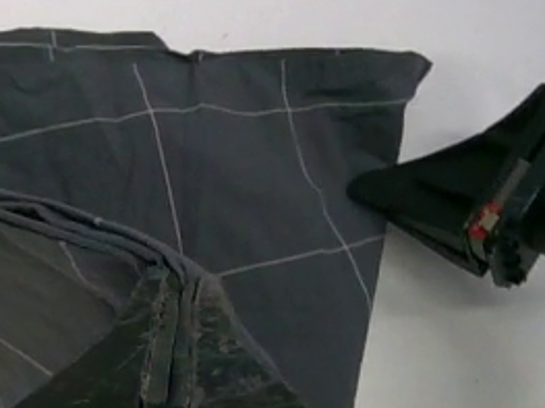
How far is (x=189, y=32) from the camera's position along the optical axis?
0.485 m

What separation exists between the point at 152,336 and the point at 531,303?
452mm

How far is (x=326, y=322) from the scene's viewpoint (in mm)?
432

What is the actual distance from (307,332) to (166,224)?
93 millimetres

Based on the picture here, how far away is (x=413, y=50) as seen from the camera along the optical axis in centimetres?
56.6

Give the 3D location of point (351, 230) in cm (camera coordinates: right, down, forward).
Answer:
(4.4, 1.5, 46.2)

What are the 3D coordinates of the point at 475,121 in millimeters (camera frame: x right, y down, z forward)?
(138, -57, 565)

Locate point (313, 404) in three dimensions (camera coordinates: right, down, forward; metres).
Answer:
(0.021, 0.102, 0.415)

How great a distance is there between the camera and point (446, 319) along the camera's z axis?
1.595 ft

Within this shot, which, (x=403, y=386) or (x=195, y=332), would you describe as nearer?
(x=195, y=332)

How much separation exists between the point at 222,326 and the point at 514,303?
43.4 centimetres

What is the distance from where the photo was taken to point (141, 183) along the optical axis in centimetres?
40.6

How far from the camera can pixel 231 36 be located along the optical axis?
0.498 meters

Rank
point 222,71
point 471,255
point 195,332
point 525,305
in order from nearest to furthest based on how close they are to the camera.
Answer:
point 195,332
point 471,255
point 222,71
point 525,305

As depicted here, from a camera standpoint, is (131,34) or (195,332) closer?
(195,332)

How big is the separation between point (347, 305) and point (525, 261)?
98 mm

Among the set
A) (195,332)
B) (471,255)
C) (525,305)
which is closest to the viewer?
(195,332)

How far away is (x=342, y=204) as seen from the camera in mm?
467

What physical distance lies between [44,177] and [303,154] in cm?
15.2

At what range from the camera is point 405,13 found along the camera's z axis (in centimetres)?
57.8

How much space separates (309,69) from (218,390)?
1.362ft

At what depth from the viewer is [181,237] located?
1.324ft

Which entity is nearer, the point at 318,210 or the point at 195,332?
the point at 195,332
